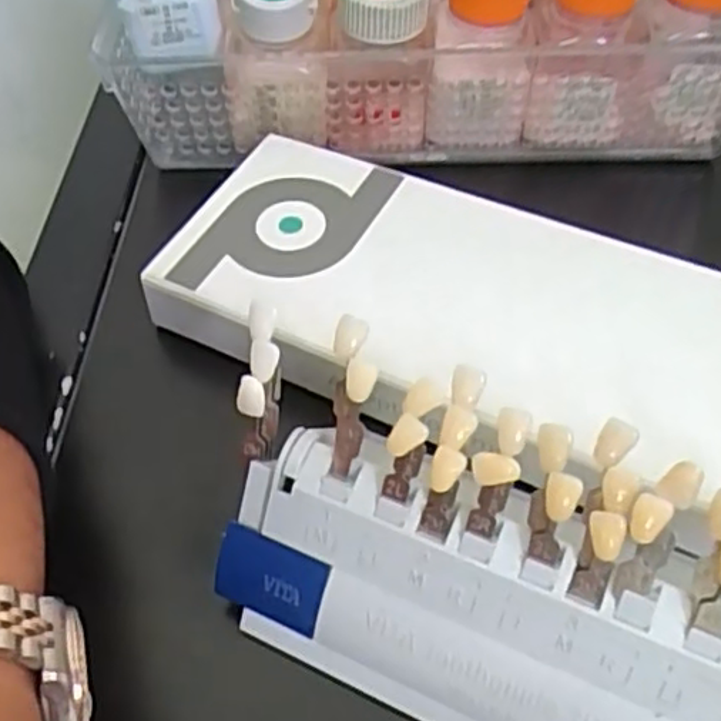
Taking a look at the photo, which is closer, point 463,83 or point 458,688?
point 458,688

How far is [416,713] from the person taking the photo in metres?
0.22

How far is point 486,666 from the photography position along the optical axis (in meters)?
0.21

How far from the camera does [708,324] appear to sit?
0.870ft

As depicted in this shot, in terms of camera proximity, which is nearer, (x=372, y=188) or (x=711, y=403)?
(x=711, y=403)

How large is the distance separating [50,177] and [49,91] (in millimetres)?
95

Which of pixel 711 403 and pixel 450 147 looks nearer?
pixel 711 403

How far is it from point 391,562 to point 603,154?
0.21 meters

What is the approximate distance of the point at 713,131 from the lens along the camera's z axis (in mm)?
335

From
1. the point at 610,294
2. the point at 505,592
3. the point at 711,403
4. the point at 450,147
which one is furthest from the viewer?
the point at 450,147

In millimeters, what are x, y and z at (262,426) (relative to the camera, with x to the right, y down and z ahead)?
(-26, 18, 223)

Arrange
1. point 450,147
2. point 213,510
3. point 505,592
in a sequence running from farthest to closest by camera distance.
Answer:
1. point 450,147
2. point 213,510
3. point 505,592

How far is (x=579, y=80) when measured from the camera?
320 millimetres

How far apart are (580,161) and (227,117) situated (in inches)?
5.83

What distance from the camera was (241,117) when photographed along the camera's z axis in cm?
33.2

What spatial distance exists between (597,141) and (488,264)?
0.315ft

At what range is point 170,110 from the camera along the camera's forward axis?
0.33m

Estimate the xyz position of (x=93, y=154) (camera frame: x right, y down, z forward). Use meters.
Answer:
(-0.113, -0.087, 0.351)

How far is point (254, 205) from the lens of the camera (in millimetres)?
307

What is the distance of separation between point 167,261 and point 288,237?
0.04m

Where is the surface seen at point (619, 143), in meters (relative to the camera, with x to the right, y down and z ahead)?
(0.106, -0.089, 0.342)

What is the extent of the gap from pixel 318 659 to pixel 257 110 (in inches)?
8.23

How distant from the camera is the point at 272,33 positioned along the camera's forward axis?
317mm
